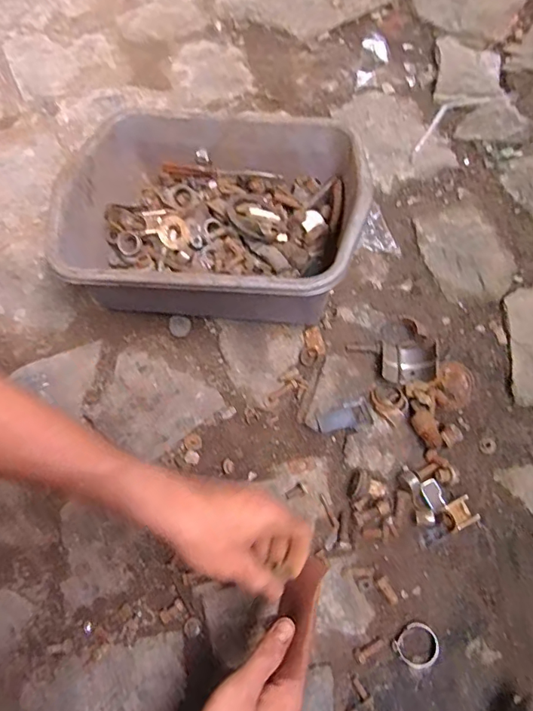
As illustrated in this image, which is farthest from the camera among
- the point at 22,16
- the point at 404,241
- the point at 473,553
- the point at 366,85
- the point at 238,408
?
the point at 22,16

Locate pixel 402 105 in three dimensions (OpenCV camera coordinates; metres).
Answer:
(0.216, -0.389, 0.749)

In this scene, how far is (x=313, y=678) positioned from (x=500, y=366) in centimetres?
39.8

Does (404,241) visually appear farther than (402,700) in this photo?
Yes

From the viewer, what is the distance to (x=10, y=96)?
0.806 meters

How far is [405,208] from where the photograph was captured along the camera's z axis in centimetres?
67.2

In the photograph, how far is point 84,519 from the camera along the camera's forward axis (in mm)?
530

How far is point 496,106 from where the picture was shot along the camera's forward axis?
0.707 metres

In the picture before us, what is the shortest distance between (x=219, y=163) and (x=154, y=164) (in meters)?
0.083

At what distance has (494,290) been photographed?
59.2 cm

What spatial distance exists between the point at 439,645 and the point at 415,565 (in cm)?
7.5

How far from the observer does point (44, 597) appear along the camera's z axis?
0.499 meters

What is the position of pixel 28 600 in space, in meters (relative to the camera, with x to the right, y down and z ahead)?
(-0.248, 0.258, 0.499)

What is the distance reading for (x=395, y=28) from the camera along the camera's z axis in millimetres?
832

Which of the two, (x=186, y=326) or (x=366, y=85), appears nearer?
(x=186, y=326)

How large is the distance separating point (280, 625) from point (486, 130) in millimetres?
719

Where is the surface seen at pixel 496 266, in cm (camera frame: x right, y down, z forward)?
(29.9, -11.4, 60.4)

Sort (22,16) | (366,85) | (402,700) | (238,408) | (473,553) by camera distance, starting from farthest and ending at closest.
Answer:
(22,16)
(366,85)
(238,408)
(473,553)
(402,700)

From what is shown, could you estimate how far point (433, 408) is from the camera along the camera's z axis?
535 mm

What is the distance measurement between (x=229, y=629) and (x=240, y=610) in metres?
0.021

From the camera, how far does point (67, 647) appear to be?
1.564 ft

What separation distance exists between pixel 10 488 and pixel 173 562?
0.207 m
